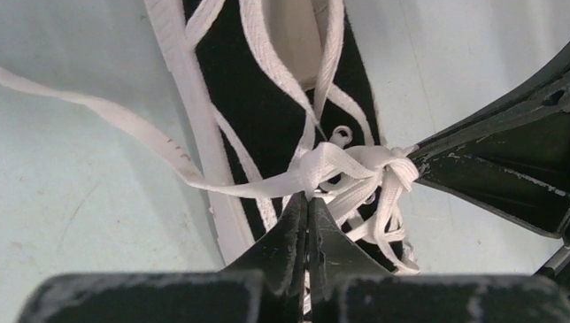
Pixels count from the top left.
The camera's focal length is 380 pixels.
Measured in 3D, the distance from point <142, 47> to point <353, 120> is 4.2 inches.
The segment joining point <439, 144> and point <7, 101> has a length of 7.5 inches.
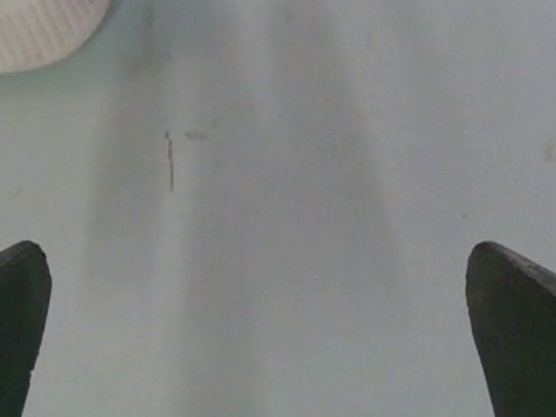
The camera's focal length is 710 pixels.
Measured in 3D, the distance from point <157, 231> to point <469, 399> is 4.5 inches.
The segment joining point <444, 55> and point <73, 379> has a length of 7.3 inches.
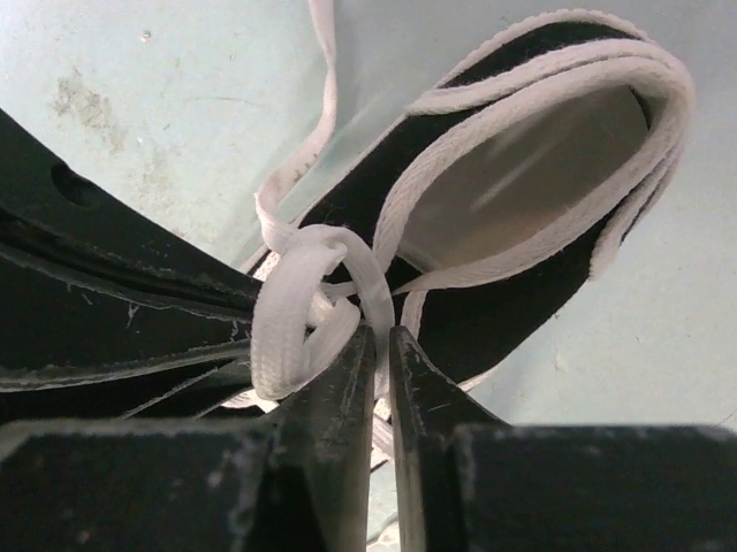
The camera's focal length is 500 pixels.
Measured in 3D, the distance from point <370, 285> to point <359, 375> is 1.2 inches.
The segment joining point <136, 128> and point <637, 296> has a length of 8.4 inches.
